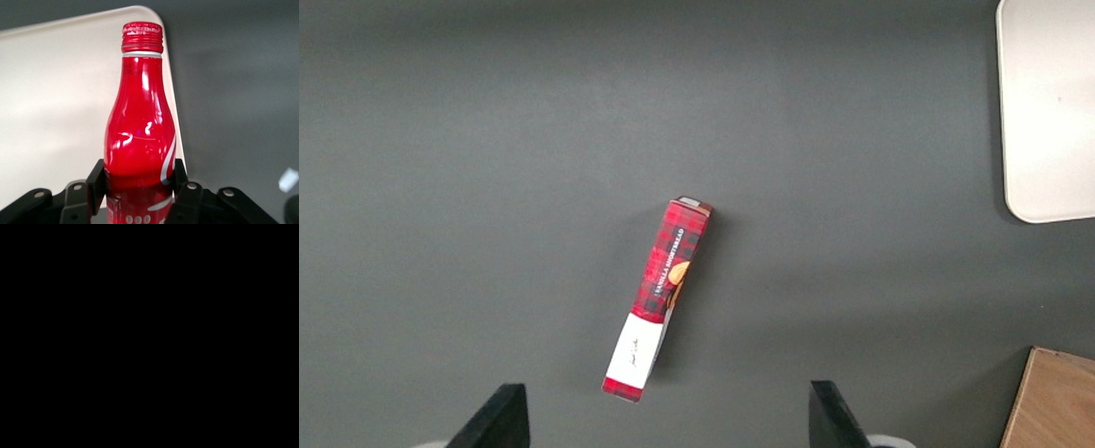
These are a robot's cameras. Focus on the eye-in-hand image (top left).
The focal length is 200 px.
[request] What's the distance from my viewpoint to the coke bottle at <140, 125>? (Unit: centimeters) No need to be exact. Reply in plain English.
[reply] The z-distance from the camera to the coke bottle at <140, 125> is 12 centimeters.
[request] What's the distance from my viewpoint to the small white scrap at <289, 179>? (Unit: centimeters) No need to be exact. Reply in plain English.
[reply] The z-distance from the camera to the small white scrap at <289, 179> is 28 centimeters.
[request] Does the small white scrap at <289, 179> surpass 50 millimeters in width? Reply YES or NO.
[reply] NO
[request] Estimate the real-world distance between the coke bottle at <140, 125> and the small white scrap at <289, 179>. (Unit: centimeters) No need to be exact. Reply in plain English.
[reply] Between the coke bottle at <140, 125> and the small white scrap at <289, 179>, the distance is 28 centimeters.
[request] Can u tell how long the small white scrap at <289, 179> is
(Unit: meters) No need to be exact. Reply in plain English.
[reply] From one end to the other, the small white scrap at <289, 179> is roughly 0.04 meters.
